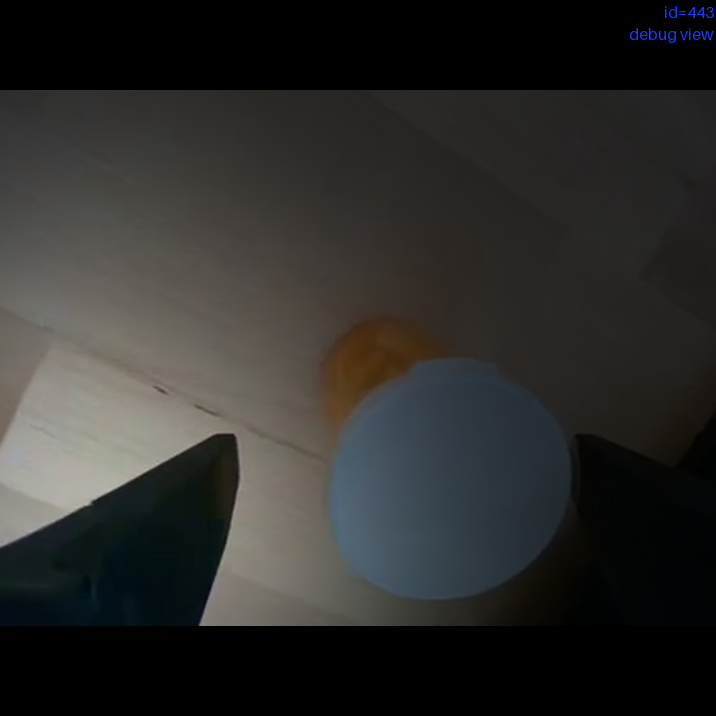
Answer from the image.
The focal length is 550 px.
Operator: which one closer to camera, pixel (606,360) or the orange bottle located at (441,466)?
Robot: the orange bottle located at (441,466)
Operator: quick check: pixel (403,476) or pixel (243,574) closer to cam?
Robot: pixel (403,476)
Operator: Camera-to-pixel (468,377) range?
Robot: approx. 0.09 m
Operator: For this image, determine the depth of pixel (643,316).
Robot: approx. 0.17 m
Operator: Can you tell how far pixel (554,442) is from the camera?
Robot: approx. 0.10 m
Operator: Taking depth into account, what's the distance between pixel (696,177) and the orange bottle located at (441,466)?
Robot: approx. 0.13 m
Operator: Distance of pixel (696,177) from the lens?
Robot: approx. 0.16 m
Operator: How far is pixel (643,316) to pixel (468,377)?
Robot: approx. 0.10 m
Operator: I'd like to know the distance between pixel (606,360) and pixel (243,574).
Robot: approx. 0.13 m
